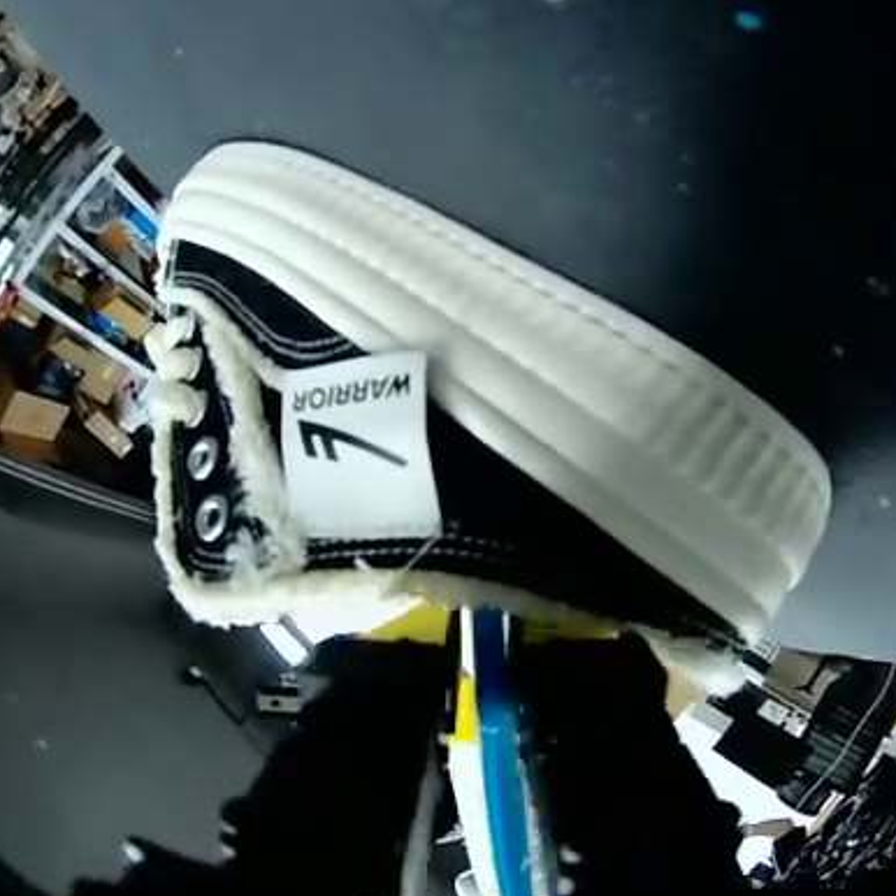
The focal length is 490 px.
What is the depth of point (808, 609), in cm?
16.4
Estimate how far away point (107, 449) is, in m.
2.95
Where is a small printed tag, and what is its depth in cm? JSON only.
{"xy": [356, 451], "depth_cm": 9.2}
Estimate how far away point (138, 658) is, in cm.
265.3
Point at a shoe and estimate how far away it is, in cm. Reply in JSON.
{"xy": [609, 483], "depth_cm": 8.0}
